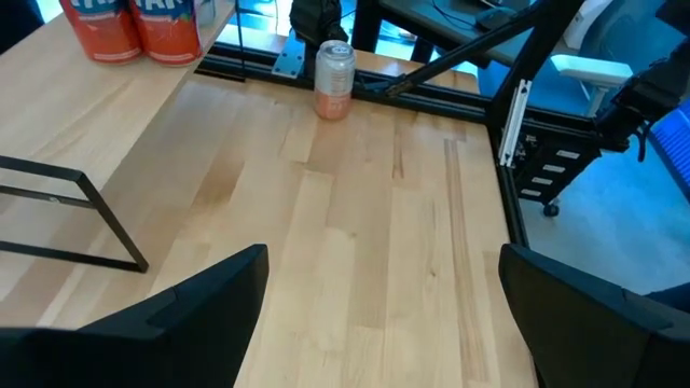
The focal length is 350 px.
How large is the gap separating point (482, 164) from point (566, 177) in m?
0.271

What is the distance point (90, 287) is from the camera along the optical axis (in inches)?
15.64

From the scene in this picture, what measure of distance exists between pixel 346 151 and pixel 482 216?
244mm

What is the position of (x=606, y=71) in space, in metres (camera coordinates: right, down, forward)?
(0.813, -0.397, 1.088)

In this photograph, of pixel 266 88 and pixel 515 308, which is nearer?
pixel 515 308

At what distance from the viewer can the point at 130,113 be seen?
0.373 meters

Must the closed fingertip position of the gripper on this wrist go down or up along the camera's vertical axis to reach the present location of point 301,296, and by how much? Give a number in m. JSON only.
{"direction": "down", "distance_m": 0.103}

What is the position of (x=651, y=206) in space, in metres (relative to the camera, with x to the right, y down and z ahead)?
(1.626, 0.047, 1.850)

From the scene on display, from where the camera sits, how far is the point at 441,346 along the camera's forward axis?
0.418 m

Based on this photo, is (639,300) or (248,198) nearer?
(639,300)

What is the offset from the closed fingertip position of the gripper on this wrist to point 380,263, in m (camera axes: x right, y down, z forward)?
(0.033, 0.070, 0.364)

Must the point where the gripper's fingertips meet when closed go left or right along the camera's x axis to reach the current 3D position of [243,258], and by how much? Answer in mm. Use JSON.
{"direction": "left", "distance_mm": 38}

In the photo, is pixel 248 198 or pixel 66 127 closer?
pixel 66 127

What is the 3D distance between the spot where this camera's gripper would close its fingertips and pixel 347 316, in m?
0.339

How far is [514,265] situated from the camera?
0.316ft

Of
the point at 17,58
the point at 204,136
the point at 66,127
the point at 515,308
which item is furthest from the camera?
the point at 204,136

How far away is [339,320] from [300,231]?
13.3cm

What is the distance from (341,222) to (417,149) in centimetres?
21.6

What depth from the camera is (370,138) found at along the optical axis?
0.621m

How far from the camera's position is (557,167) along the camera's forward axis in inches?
29.13

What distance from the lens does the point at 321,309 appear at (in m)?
0.424

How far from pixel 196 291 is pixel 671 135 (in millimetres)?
2847

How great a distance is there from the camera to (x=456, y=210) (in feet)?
1.807

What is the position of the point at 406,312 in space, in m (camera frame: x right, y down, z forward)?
(0.074, 0.144, 0.438)

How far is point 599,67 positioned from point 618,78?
0.063 meters

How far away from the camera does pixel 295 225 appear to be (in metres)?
0.489

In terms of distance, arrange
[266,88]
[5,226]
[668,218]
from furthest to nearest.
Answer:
[668,218] → [266,88] → [5,226]
